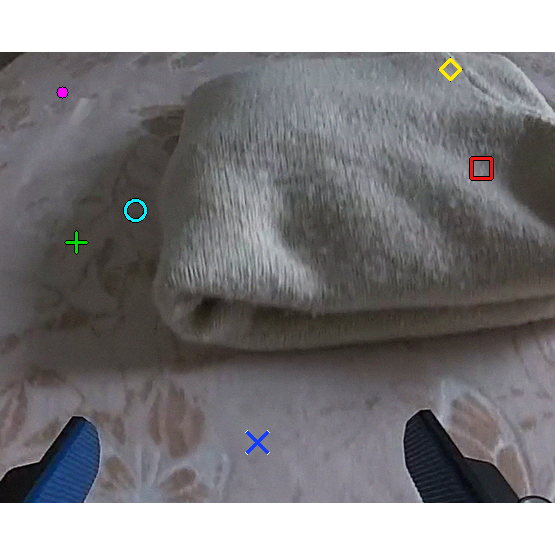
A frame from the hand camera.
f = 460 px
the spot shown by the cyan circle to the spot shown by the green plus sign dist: 5 cm
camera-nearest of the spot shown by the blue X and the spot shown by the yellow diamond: The spot shown by the blue X
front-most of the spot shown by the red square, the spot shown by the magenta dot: The spot shown by the red square
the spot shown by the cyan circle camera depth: 30 cm
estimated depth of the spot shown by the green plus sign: 28 cm
